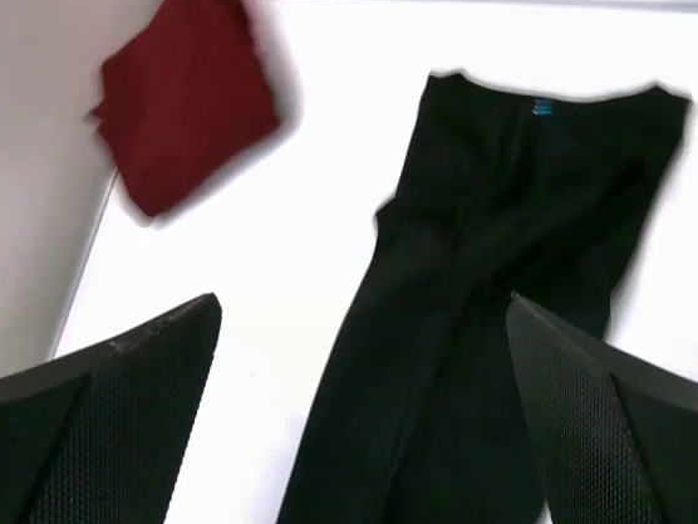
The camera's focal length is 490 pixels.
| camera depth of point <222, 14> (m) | 0.51 |
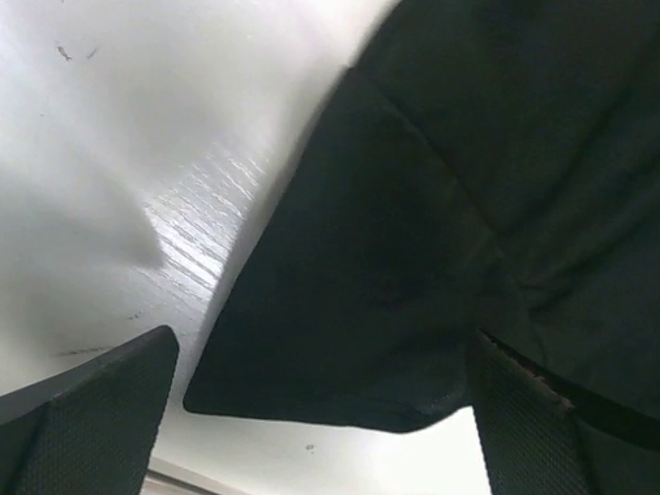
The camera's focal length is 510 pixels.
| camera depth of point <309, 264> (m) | 0.18 |
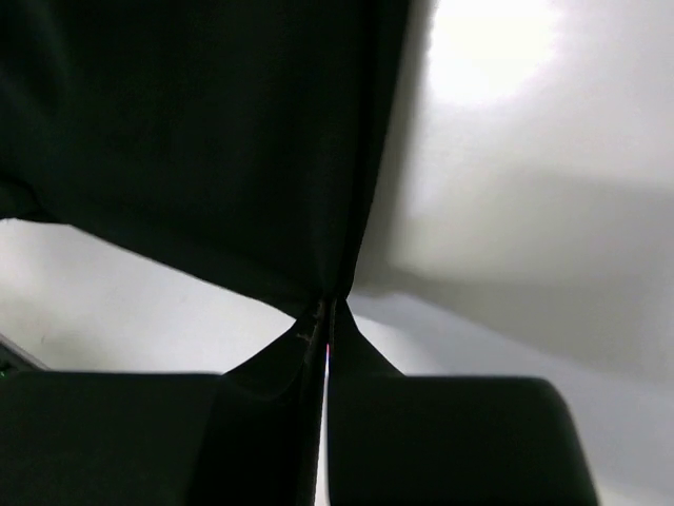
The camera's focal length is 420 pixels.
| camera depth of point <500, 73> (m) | 0.11 |
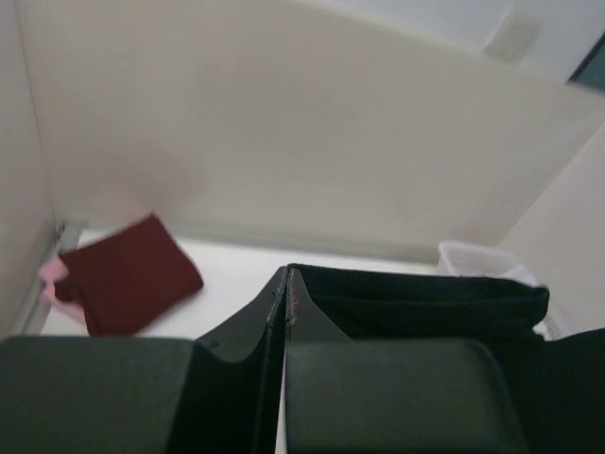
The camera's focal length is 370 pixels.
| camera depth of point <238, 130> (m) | 0.74 |
